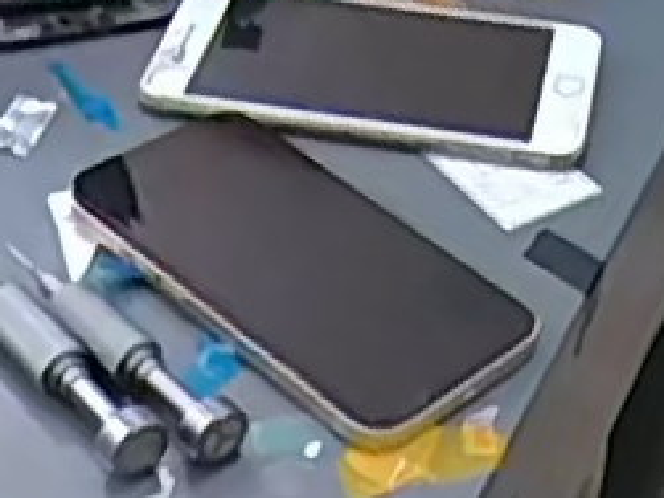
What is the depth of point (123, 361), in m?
0.439
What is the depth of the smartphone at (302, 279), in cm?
48.2
